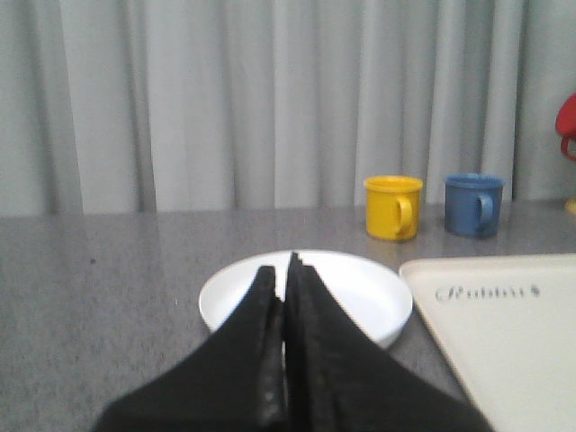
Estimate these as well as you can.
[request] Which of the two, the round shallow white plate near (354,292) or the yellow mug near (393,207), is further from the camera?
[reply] yellow mug
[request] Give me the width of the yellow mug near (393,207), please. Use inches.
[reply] 2.6
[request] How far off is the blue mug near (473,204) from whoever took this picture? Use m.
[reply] 0.561
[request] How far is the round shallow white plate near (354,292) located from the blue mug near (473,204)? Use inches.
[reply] 9.2
